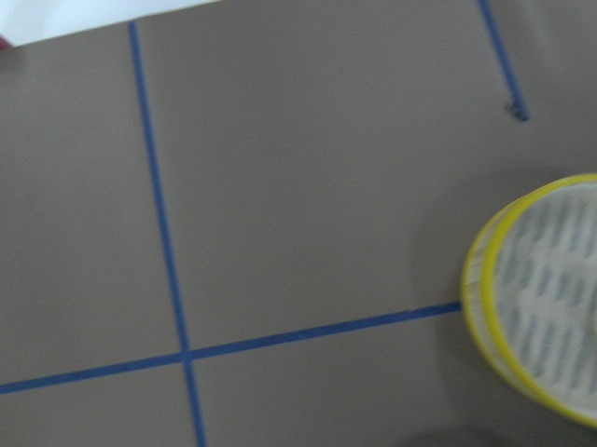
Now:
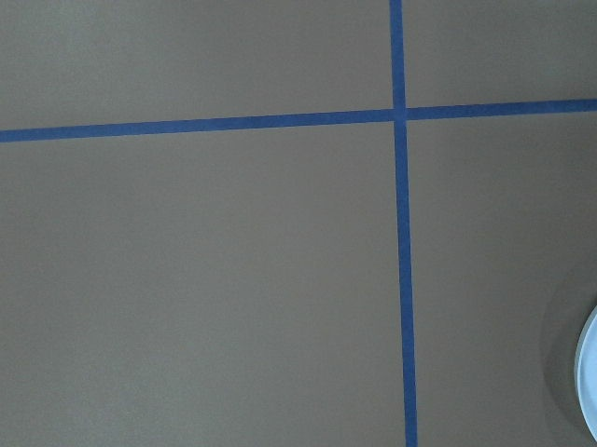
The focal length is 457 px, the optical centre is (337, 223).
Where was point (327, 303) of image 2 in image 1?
out of view
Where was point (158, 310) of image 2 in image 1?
out of view
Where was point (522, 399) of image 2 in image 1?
out of view
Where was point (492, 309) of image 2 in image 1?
out of view
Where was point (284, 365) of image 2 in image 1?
out of view
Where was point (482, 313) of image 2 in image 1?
out of view
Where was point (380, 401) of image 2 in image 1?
out of view
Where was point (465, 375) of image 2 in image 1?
out of view
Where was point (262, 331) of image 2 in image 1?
out of view
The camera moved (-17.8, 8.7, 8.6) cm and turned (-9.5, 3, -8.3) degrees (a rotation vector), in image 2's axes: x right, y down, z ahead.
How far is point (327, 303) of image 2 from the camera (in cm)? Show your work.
In image 1: out of view, so can't triangulate
Depth ~ 35.9 cm
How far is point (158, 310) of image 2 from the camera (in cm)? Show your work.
In image 1: out of view, so can't triangulate
Depth ~ 36.3 cm
